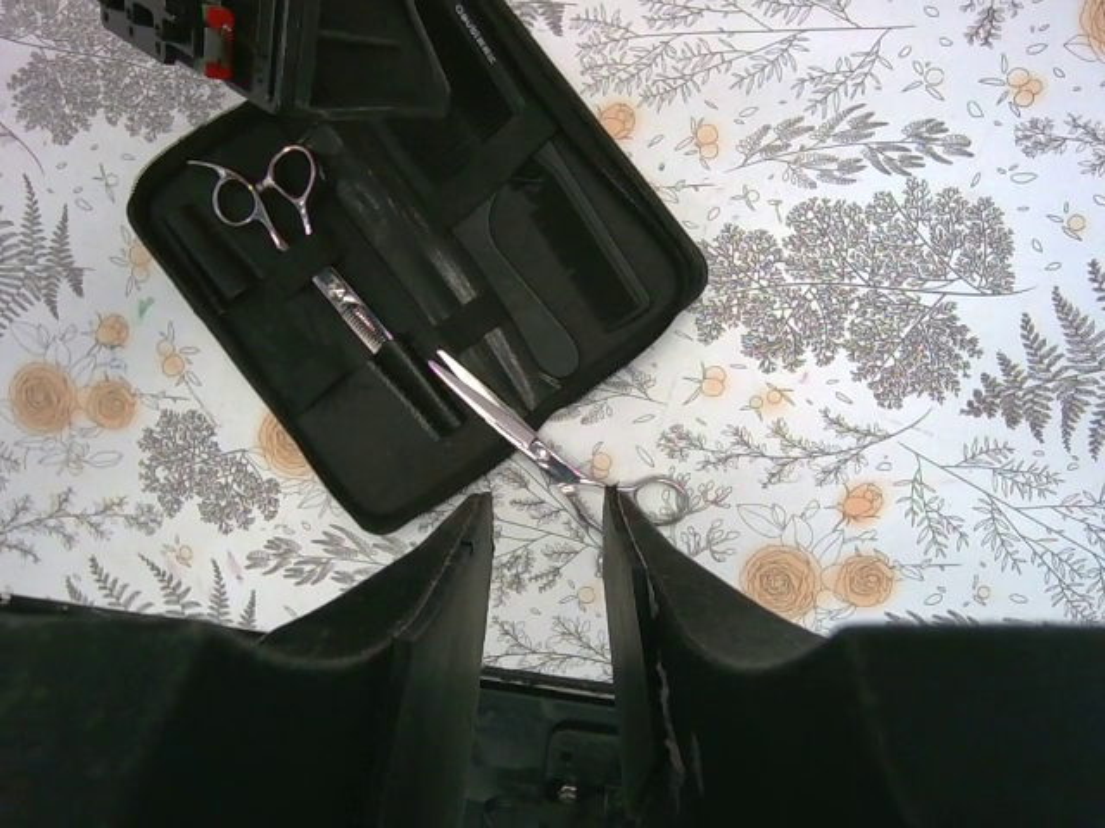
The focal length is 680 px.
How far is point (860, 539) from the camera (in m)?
0.331
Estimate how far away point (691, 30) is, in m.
0.320
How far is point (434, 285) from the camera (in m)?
0.335
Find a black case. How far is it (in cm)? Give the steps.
Pixel: (515, 163)
Opposite edges: (243, 373), (592, 112)
Size in the image = sqrt((592 - 243)^2 + (373 - 112)^2) = 436 px
Real size ≈ 21.1 cm
Depth = focal length * real size / size in the image = 680 * 21.1 / 436 = 32.9 cm
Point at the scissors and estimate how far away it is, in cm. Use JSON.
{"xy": [328, 280], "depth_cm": 33.4}
